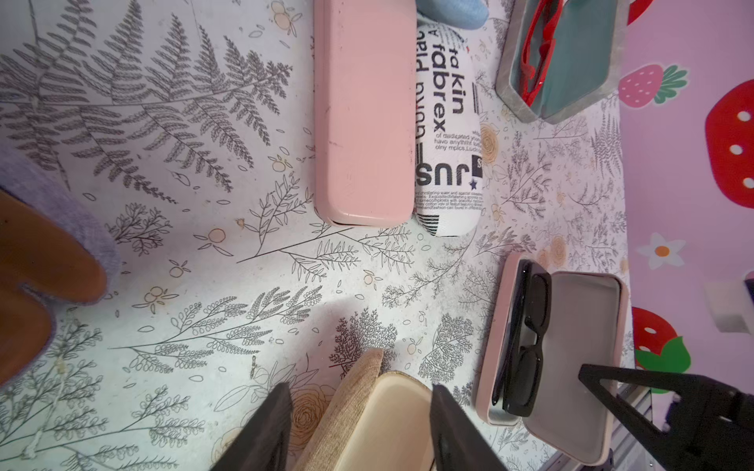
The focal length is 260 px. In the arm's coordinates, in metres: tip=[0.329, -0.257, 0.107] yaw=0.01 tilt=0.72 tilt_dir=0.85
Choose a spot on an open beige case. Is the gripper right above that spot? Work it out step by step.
Open beige case: pixel (388, 416)
Going straight down, the gripper lands at: (296, 329)
Error right in the image ≈ 0.066 m
Error up in the image ≈ -0.067 m
Image right, in the arm's axes = (cos(yaw), sin(yaw)) = (cos(0.01), sin(0.01)) = (1.000, 0.010)
Image up, in the arm's axes = (-sin(yaw), cos(yaw)) = (-0.010, 1.000)
Move = error right × image right + error up × image up = 0.066 × (1.000, 0.010) + (-0.067) × (-0.010, 1.000) = (0.067, -0.066) m
New position = tip + move = (0.329, -0.257) + (0.067, -0.066) = (0.396, -0.323) m
Length of the move = √(0.067² + (-0.066)²) = 0.094 m
Lined up (within 0.02 m)? 0.094 ≥ 0.02, so no
